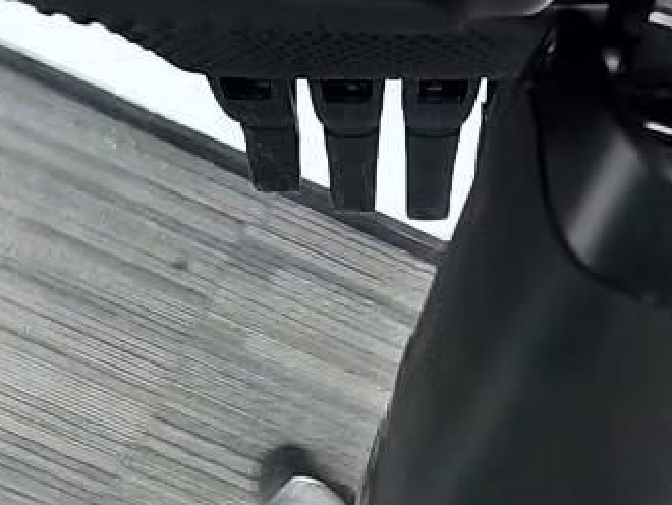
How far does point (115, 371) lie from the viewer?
621mm

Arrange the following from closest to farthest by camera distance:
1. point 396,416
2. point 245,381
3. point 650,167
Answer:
point 650,167 → point 396,416 → point 245,381

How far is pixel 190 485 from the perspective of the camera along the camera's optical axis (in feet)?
2.02

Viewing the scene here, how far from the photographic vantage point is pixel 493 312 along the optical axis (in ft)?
0.21

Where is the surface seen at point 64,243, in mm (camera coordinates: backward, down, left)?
(-625, -12, 254)

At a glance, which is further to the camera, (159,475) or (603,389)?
(159,475)

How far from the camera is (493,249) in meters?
0.06

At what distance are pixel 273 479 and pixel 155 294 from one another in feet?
0.67

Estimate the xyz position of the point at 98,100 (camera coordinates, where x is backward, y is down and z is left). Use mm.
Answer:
(-624, -150, 229)

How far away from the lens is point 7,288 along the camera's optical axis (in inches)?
24.72

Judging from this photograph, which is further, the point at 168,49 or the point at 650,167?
the point at 168,49

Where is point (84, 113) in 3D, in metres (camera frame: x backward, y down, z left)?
(-0.625, -0.138, 0.242)

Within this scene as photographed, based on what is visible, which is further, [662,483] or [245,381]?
[245,381]

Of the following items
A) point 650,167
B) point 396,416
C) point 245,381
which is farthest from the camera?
point 245,381

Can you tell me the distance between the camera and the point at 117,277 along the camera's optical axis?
621 millimetres

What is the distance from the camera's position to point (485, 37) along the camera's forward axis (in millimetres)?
75

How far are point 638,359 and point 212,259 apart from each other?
1.896ft

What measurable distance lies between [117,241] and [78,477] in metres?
0.21

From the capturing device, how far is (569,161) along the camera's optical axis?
53mm

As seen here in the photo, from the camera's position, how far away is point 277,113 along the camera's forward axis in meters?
0.14

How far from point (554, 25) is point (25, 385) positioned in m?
0.66

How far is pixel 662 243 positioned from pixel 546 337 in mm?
15

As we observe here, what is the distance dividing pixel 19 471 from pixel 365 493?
2.032 ft
